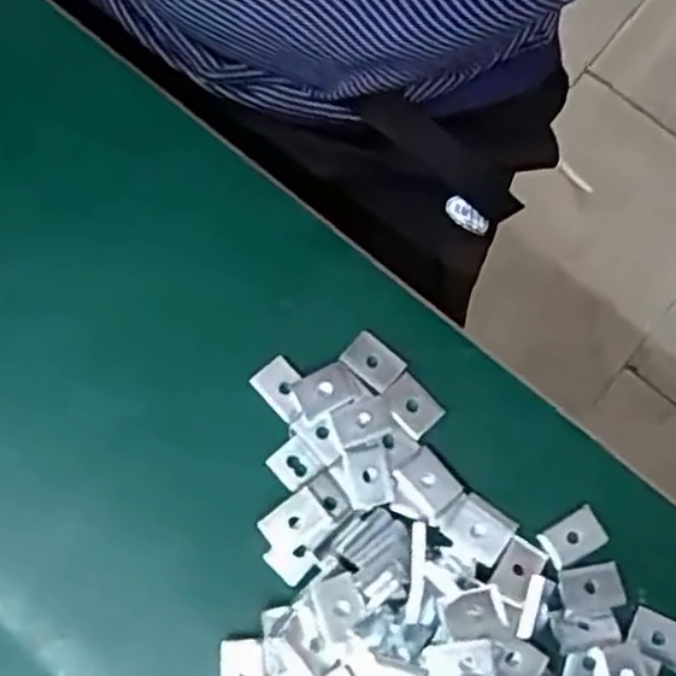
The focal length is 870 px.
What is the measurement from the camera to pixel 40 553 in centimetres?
41.9

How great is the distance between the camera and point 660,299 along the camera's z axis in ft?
3.771

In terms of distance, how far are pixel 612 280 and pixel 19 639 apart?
3.140 ft

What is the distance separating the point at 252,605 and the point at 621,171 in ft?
3.185

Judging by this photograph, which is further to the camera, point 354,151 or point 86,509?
point 354,151

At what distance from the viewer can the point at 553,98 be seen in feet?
1.962

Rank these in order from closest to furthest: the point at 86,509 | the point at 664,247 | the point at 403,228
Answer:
the point at 86,509 < the point at 403,228 < the point at 664,247

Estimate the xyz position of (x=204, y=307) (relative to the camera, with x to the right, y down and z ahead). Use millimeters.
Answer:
(-74, -17, 488)

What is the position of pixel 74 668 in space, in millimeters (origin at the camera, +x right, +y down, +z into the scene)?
(-119, 149, 395)

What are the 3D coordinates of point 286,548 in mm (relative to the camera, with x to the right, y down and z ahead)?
(-24, 97, 401)

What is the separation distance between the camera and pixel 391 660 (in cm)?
37.7

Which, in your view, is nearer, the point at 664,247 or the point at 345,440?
the point at 345,440

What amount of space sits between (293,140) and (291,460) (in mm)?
242

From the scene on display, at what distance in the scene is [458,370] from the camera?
454mm

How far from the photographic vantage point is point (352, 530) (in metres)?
0.402

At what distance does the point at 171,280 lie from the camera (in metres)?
0.491

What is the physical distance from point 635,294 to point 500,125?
2.130 ft

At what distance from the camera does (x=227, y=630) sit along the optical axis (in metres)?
0.398

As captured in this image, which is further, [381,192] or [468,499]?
[381,192]

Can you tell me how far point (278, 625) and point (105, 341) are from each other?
18.4cm

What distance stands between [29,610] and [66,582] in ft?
0.065

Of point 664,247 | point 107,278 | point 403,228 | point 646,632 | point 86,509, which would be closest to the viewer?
point 646,632

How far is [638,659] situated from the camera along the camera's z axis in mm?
389
